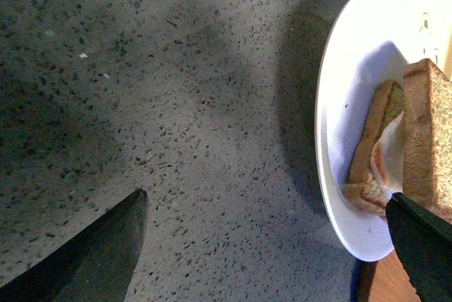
(1) Am I to the right of the plate @ [376, 36], meaning I should slide left? (Y/N)
Solution: N.
(2) From the hand camera, give the plate @ [376, 36]'s vertical offset from the gripper centerline. [m]
Solution: Up 0.022 m.
